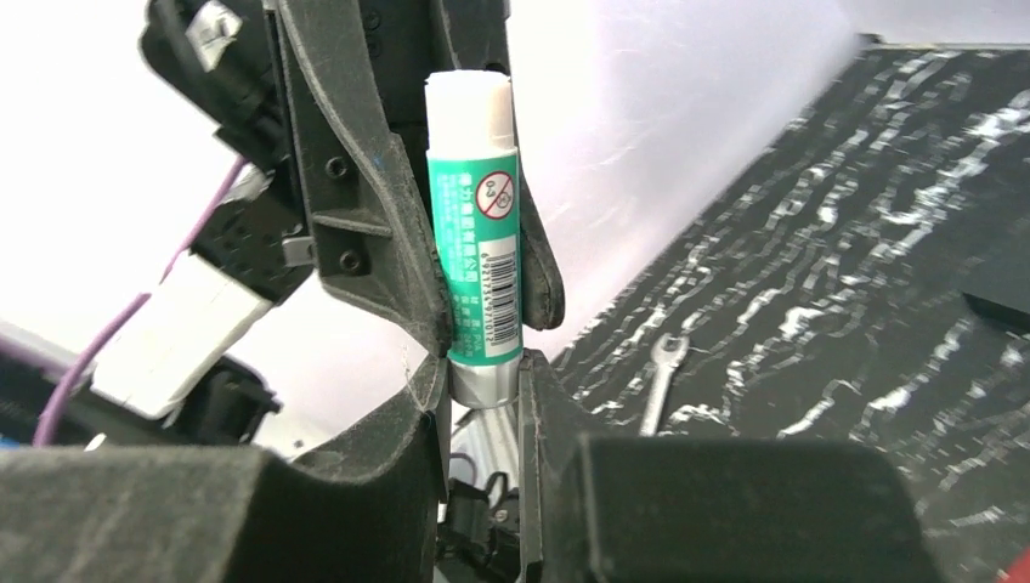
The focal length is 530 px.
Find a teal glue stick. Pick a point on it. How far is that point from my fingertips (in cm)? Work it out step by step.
Where the fingertips would meet: pixel (488, 359), depth ≈ 14.9 cm
Teal glue stick: pixel (470, 115), depth ≈ 10.4 cm
Forward = object depth - fingertip depth = 10.4 - 14.9 = -4.5 cm
Right of the fingertips ≈ -0.1 cm
Down from the fingertips ≈ -5.3 cm
Straight-line distance = sqrt(forward^2 + right^2 + down^2) = sqrt((-4.5)^2 + (-0.1)^2 + (-5.3)^2) = 7.0 cm
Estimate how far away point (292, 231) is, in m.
0.260
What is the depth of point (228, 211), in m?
0.261
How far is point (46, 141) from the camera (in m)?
0.596
